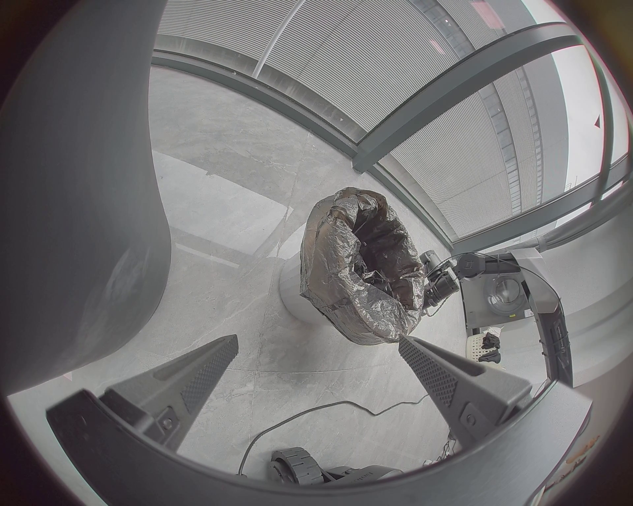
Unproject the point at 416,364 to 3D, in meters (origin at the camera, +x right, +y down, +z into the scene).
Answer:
(0.053, 0.060, 0.073)

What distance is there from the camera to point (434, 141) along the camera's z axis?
71.6 centimetres

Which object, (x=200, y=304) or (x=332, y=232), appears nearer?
(x=332, y=232)

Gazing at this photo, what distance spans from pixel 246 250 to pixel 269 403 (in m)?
0.350

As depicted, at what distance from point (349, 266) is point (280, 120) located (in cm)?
73.8

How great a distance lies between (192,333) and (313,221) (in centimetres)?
30.3

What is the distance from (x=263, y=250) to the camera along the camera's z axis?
402 mm

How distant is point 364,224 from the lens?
304 millimetres

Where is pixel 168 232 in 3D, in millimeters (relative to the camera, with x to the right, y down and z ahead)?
(-274, -40, 253)

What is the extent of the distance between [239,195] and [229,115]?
0.361 meters

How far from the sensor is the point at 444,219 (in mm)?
1287

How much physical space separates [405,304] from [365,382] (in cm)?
33.5

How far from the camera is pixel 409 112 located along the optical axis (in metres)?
0.547

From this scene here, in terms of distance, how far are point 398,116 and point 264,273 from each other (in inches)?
34.16

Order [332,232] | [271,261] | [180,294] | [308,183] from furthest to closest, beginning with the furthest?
1. [308,183]
2. [271,261]
3. [180,294]
4. [332,232]

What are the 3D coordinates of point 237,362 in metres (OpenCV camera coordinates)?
(-0.161, 0.221, 0.291)

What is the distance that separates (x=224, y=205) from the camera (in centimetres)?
37.5

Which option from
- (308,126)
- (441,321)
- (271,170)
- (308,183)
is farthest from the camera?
(441,321)

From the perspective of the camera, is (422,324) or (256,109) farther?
(422,324)

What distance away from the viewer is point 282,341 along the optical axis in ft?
1.170

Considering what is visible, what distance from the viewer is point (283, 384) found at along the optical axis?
320 millimetres

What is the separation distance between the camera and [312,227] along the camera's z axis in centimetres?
24.1
